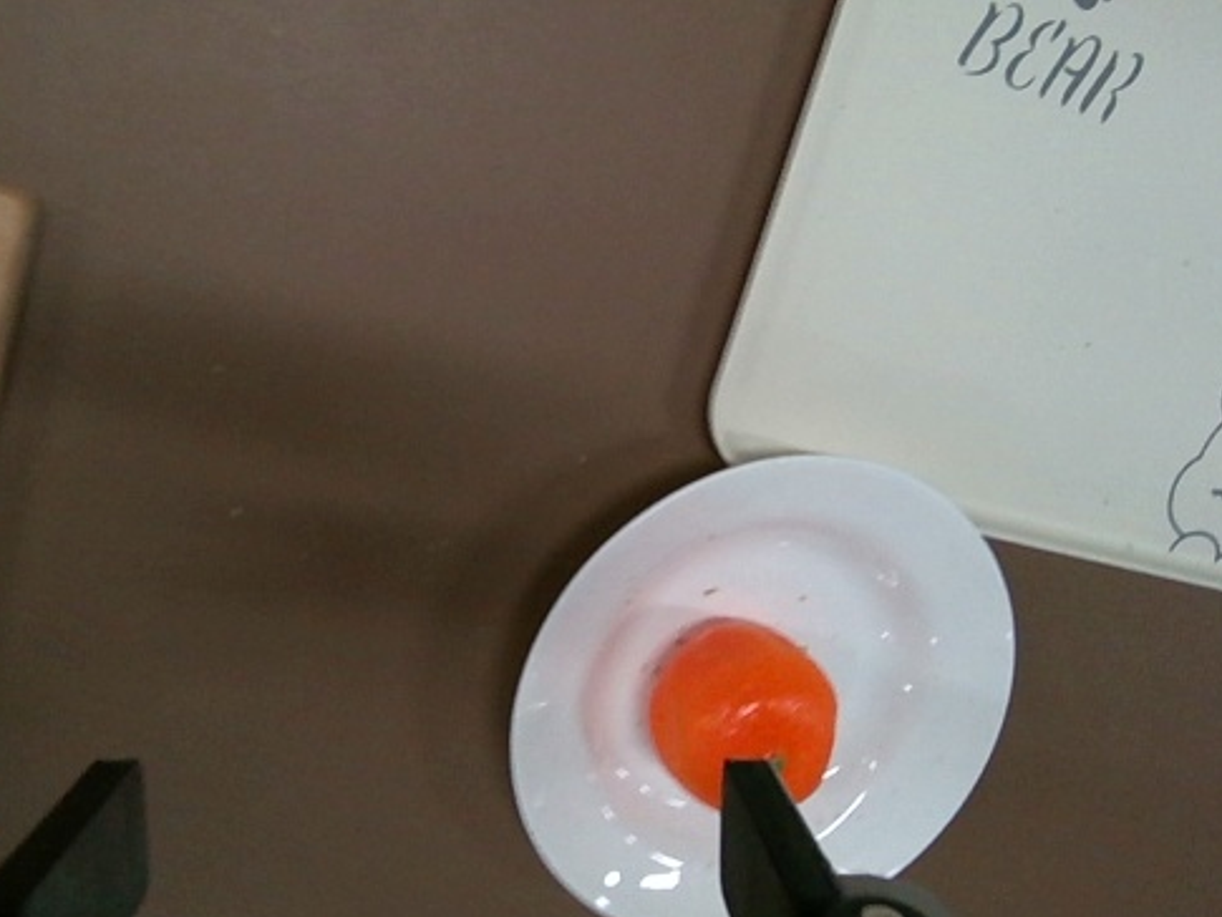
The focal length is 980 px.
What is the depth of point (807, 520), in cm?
40.4
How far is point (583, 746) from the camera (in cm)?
40.7
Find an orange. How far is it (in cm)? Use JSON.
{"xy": [736, 696], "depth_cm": 37.9}
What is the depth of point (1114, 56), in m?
0.394
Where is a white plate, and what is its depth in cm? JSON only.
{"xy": [837, 552], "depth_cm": 41.8}
